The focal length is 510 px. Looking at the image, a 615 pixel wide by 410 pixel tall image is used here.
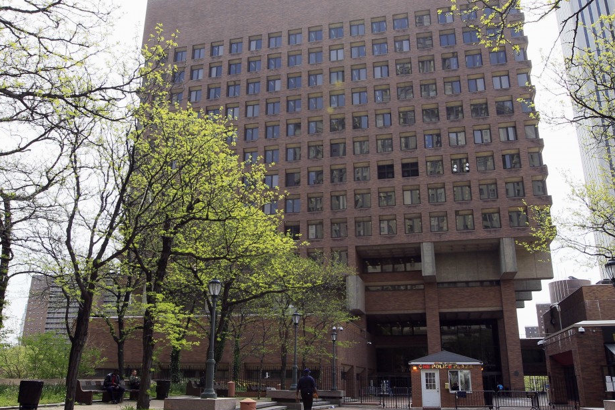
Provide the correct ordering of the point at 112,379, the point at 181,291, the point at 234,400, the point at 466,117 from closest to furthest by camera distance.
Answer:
1. the point at 234,400
2. the point at 112,379
3. the point at 181,291
4. the point at 466,117

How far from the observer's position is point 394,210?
2014 inches

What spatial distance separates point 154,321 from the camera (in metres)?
18.5

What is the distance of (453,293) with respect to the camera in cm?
5108

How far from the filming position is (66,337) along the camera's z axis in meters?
38.0

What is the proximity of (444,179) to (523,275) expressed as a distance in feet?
38.9

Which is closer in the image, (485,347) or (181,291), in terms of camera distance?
(181,291)

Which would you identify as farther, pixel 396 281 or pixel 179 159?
pixel 396 281

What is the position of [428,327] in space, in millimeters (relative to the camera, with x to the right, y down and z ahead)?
(11765, 11855, 49277)

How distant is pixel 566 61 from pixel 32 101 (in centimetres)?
1211

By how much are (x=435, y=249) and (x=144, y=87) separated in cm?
4185

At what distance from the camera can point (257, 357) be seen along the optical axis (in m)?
43.7

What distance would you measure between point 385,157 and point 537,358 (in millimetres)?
33568

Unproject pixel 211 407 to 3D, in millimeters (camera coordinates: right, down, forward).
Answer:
(-2773, 5861, 14985)

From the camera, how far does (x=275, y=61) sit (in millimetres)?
60653

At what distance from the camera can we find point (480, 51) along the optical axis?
52888mm

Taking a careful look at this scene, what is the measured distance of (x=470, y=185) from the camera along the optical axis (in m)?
49.9

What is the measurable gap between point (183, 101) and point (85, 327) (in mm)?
48119

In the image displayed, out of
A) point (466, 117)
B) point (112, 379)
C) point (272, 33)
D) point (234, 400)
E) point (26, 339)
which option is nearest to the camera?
point (234, 400)

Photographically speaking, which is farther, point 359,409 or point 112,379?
point 359,409

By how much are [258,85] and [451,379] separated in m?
40.5

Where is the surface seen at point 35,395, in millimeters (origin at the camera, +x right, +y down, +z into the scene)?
(-8536, 5979, 16404)

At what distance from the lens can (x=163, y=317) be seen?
1755cm
